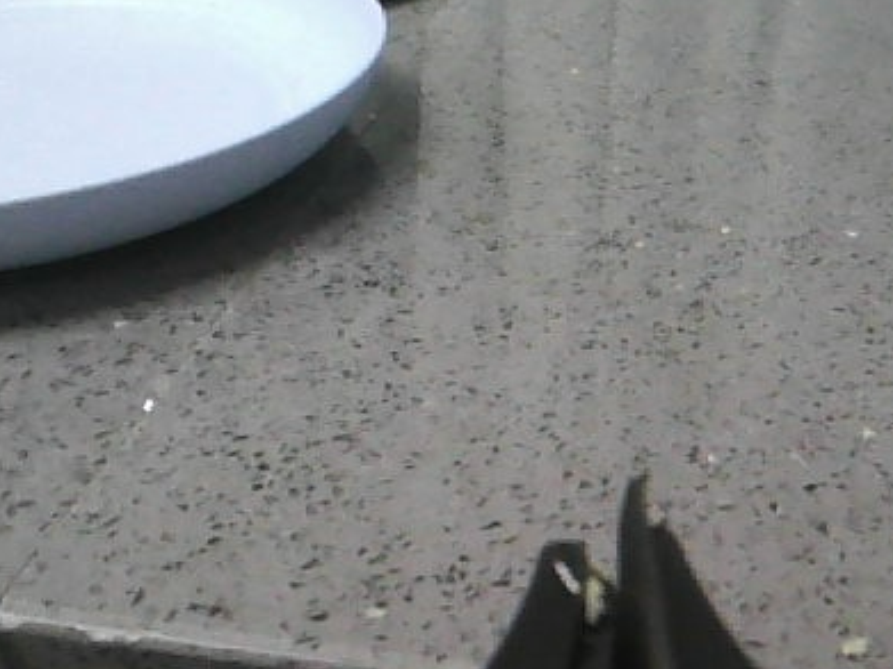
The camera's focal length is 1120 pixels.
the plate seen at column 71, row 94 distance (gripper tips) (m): 0.32
